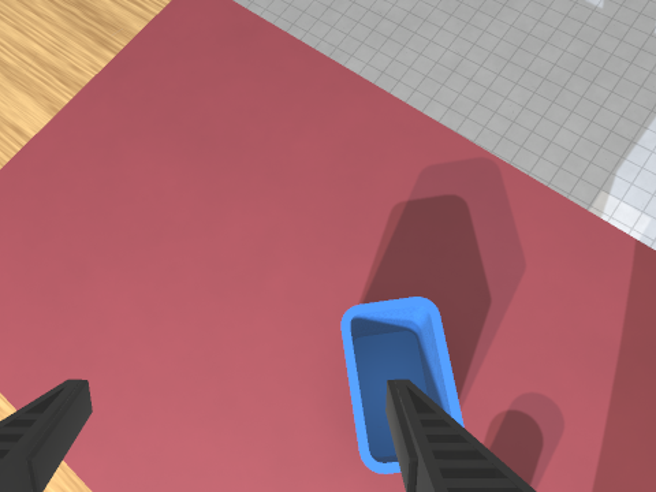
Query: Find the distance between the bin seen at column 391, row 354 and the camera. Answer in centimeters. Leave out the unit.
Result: 39.3
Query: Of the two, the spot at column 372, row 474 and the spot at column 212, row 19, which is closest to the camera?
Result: spot at column 372, row 474
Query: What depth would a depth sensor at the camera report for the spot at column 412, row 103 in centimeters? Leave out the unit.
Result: 125.0
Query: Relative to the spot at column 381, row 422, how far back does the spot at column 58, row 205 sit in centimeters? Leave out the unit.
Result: 7.5
